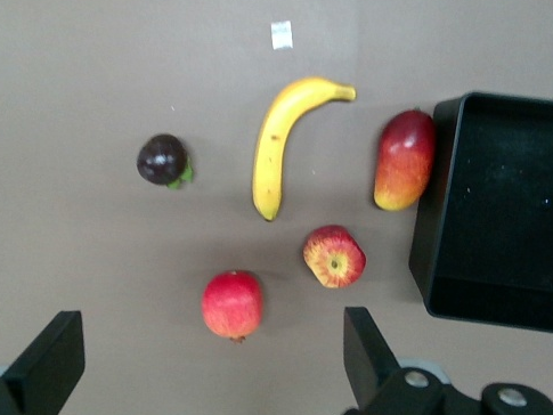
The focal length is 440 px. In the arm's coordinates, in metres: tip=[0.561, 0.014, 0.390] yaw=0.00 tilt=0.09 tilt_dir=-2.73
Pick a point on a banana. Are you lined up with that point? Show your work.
Banana: pixel (307, 92)
Where the gripper would land: (262, 166)
Error right in the image ~ 0.053 m
Error up in the image ~ 0.085 m
Image right, in the arm's axes = (cos(yaw), sin(yaw)) = (cos(0.00), sin(0.00)) = (1.000, 0.000)
Image up, in the arm's axes = (-sin(yaw), cos(yaw)) = (0.000, 1.000)
Move = error right * image right + error up * image up = 0.053 * (1.000, 0.000) + 0.085 * (0.000, 1.000) = (0.053, 0.085) m
New position = tip + move = (0.561, 0.014) + (0.053, 0.085) = (0.614, 0.099) m
Length of the move = sqrt(0.053**2 + 0.085**2) = 0.100 m
Lined up (within 0.02 m)? 0.100 >= 0.02, so no
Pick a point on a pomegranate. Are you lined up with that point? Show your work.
Pomegranate: pixel (232, 298)
Where the gripper would land: (262, 166)
Error right in the image ~ -0.036 m
Error up in the image ~ -0.154 m
Image right, in the arm's axes = (cos(yaw), sin(yaw)) = (cos(0.00), sin(0.00)) = (1.000, 0.000)
Image up, in the arm's axes = (-sin(yaw), cos(yaw)) = (0.000, 1.000)
Move = error right * image right + error up * image up = -0.036 * (1.000, 0.000) + (-0.154) * (0.000, 1.000) = (-0.036, -0.154) m
New position = tip + move = (0.561, 0.014) + (-0.036, -0.154) = (0.525, -0.140) m
Length of the move = sqrt((-0.036)**2 + (-0.154)**2) = 0.158 m
Lined up (within 0.02 m)? 0.158 >= 0.02, so no
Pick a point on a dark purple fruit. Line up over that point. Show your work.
Dark purple fruit: pixel (163, 164)
Where the gripper would land: (262, 166)
Error right in the image ~ -0.114 m
Error up in the image ~ 0.004 m
Image right, in the arm's axes = (cos(yaw), sin(yaw)) = (cos(0.00), sin(0.00)) = (1.000, 0.000)
Image up, in the arm's axes = (-sin(yaw), cos(yaw)) = (0.000, 1.000)
Move = error right * image right + error up * image up = -0.114 * (1.000, 0.000) + 0.004 * (0.000, 1.000) = (-0.114, 0.004) m
New position = tip + move = (0.561, 0.014) + (-0.114, 0.004) = (0.447, 0.018) m
Length of the move = sqrt((-0.114)**2 + 0.004**2) = 0.114 m
Lined up to begin with (within 0.02 m)? 0.114 >= 0.02, so no
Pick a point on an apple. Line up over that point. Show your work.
Apple: pixel (335, 258)
Where the gripper would land: (262, 166)
Error right in the image ~ 0.085 m
Error up in the image ~ -0.104 m
Image right, in the arm's axes = (cos(yaw), sin(yaw)) = (cos(0.00), sin(0.00)) = (1.000, 0.000)
Image up, in the arm's axes = (-sin(yaw), cos(yaw)) = (0.000, 1.000)
Move = error right * image right + error up * image up = 0.085 * (1.000, 0.000) + (-0.104) * (0.000, 1.000) = (0.085, -0.104) m
New position = tip + move = (0.561, 0.014) + (0.085, -0.104) = (0.646, -0.090) m
Length of the move = sqrt(0.085**2 + (-0.104)**2) = 0.134 m
Lined up to begin with (within 0.02 m)? 0.134 >= 0.02, so no
